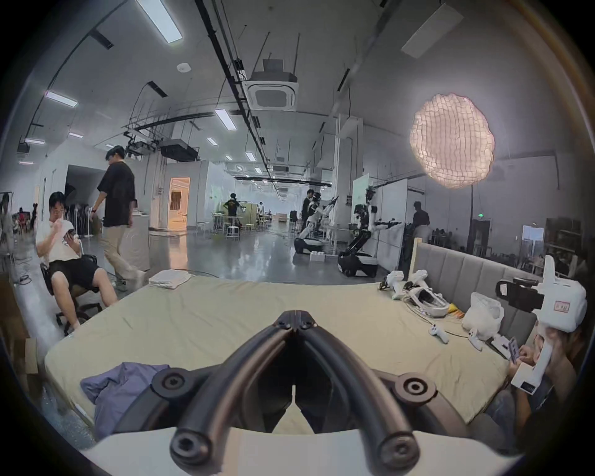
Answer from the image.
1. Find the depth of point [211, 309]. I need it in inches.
28.8 inches
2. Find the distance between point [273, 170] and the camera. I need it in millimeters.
7666 millimeters
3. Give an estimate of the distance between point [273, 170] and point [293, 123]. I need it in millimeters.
2331 millimeters
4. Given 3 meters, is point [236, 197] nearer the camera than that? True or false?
false
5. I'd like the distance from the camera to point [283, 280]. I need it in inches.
100.0 inches
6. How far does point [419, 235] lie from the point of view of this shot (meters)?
3.143 meters
